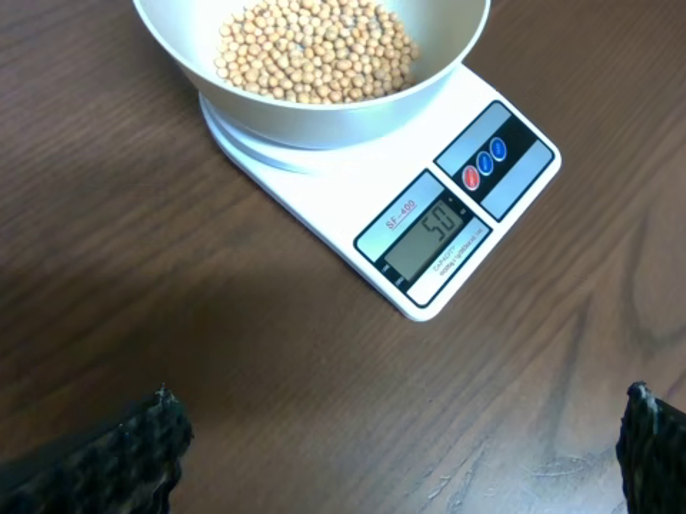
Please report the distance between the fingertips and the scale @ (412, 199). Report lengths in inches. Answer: 7.5 inches.
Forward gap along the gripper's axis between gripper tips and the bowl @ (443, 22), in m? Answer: 0.217 metres.
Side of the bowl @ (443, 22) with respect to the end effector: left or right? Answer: Right.
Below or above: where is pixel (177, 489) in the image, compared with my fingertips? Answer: Below.
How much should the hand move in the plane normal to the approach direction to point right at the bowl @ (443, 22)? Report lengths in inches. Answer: 0.8 inches right and 3.0 inches up.
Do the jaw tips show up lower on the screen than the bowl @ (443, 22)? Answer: Yes.
